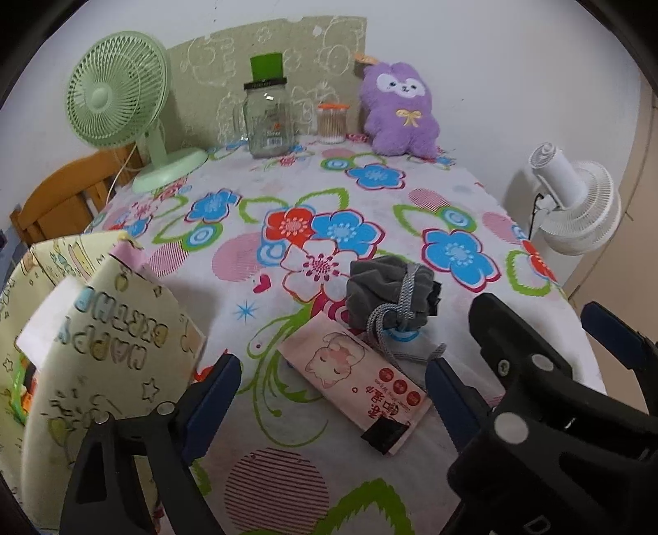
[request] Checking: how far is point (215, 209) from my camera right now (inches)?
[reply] approximately 10.9 inches
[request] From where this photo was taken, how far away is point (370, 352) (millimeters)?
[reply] approximately 146 millimeters
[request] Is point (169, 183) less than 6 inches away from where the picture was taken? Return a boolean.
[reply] false
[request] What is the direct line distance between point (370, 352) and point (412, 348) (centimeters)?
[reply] approximately 3.1 centimeters
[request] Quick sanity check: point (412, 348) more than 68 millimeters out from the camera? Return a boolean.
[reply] true
